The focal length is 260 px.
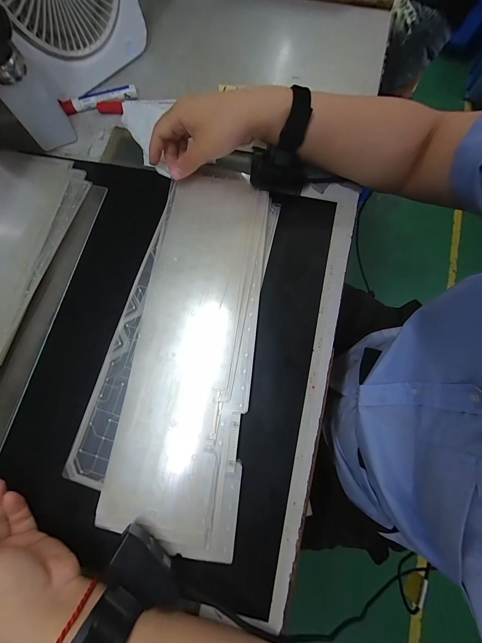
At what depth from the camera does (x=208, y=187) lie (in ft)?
1.186

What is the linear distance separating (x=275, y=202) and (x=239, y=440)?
0.310 metres

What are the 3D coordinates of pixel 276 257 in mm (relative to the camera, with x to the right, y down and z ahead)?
(47, -85, 341)

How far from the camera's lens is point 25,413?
0.466 meters

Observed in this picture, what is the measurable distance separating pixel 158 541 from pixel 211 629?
0.274 ft

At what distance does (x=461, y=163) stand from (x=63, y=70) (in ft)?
1.767

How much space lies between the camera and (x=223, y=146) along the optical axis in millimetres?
310

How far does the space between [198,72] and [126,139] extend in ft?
0.507

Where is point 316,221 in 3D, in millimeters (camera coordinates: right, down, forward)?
(105, -139, 358)

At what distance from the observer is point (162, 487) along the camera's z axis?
0.872ft

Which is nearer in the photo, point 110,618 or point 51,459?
point 110,618

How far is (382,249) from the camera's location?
125.0 centimetres

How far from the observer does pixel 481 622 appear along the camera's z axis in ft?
0.539

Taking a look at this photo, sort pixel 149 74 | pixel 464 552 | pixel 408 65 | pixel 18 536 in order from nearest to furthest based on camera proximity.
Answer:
pixel 464 552 → pixel 18 536 → pixel 149 74 → pixel 408 65

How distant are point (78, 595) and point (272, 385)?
0.244 meters

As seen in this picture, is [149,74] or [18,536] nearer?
[18,536]

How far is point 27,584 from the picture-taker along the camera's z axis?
20.5cm

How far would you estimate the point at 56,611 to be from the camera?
0.658 feet

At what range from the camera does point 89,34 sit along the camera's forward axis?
1.215 ft

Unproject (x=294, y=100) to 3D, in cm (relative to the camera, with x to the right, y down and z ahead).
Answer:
(5.9, -24.1, 28.1)

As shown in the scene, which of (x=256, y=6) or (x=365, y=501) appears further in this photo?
(x=256, y=6)

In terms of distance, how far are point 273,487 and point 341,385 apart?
24.9 cm

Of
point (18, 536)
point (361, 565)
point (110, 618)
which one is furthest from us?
point (361, 565)
